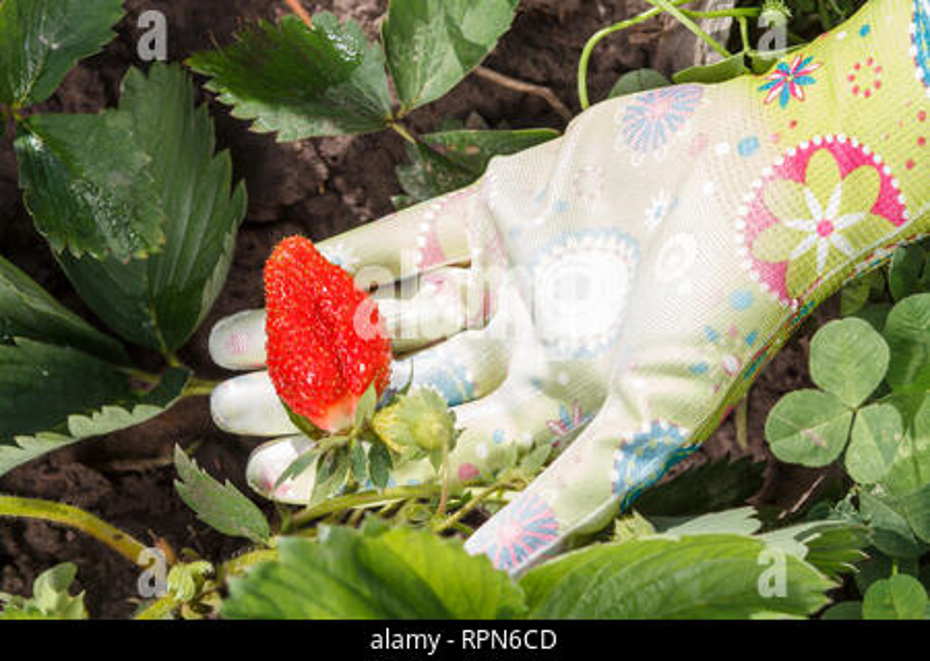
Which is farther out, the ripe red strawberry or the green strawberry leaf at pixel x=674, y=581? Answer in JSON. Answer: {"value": "ripe red strawberry"}
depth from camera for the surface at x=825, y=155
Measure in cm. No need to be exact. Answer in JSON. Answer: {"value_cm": 41}
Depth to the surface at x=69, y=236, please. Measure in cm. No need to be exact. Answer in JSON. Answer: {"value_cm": 46}
